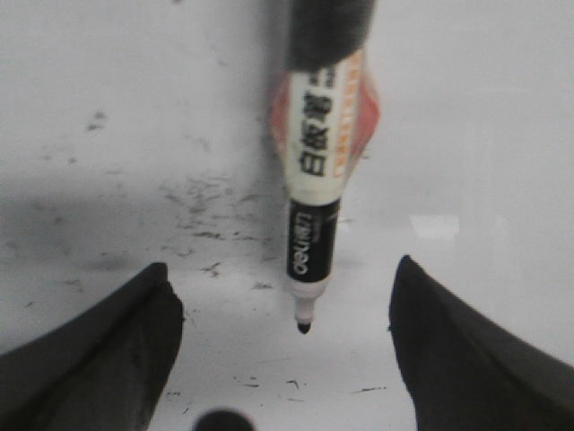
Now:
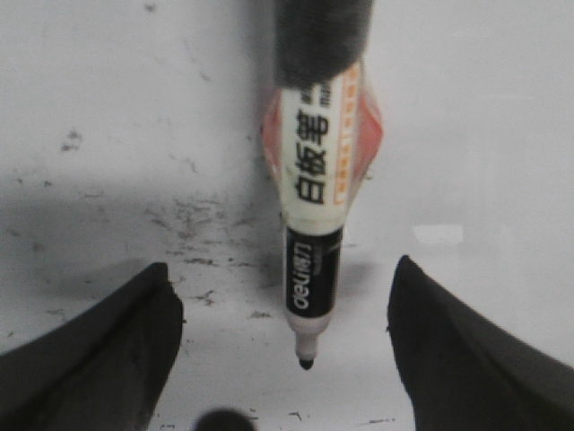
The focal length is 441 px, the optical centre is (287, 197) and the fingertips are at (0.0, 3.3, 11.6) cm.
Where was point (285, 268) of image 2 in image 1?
[287, 237]
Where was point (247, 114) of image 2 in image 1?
[258, 97]
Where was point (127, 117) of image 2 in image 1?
[148, 99]
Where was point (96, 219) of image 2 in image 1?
[115, 194]
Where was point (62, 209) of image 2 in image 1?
[85, 185]
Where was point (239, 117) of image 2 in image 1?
[250, 100]
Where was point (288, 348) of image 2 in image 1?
[287, 317]
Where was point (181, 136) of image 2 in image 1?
[196, 117]
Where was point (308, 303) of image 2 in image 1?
[308, 269]
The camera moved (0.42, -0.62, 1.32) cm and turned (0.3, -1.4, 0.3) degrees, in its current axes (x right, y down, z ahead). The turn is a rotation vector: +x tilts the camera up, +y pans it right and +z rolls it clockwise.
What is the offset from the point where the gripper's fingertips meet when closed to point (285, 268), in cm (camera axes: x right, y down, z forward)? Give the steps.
In image 1: (287, 237)
Lens distortion: small
Corrected for the turn = (287, 237) rotated by (-0.3, 1.4, -0.3) degrees = (298, 239)
Parallax in y = 239 − 268 = -29 px
Pixels from centre = 239 − 197 = 42 px
Depth = (focal length × move down − pixels from centre × move ahead) / parallax = (441 × (-0.62) − 42 × 1.32) / (-29) = (-273.42 − 55.44) / (-29) = -328.86 / (-29) = 11.3 cm
Right of the camera = (x − centre x) × depth / focal length = (285 − 287) × 11.3 / 441 = -0.1 cm
Down from the camera = (y − centre y) × depth / focal length = (268 − 197) × 11.3 / 441 = 1.8 cm
From the fingertips = (right, down, depth) − fingertips = (-0.1, 1.8, 11.3) − (0.0, 3.3, 11.6) = (-0.1, -1.5, -0.3) cm
Between the fingers? maybe
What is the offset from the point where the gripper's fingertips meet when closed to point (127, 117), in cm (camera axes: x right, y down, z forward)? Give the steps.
In image 1: (148, 99)
Lens distortion: small
Corrected for the turn = (148, 99) rotated by (-0.3, 1.4, -0.3) degrees = (159, 103)
Parallax in x = 159 − 127 = 32 px
Pixels from centre = 159 − 287 = -128 px
Depth = (focal length × move right − pixels from centre × move ahead) / parallax = (441 × 0.42 − (-128) × 1.32) / 32 = (185.22 − (-168.96)) / 32 = 354.18 / 32 = 11.1 cm
Right of the camera = (x − centre x) × depth / focal length = (127 − 287) × 11.1 / 441 = -4.0 cm
Down from the camera = (y − centre y) × depth / focal length = (117 − 197) × 11.1 / 441 = -2.0 cm
From the fingertips = (right, down, depth) − fingertips = (-4.0, -2.0, 11.1) − (0.0, 3.3, 11.6) = (-4.0, -5.3, -0.5) cm
Between the fingers? no
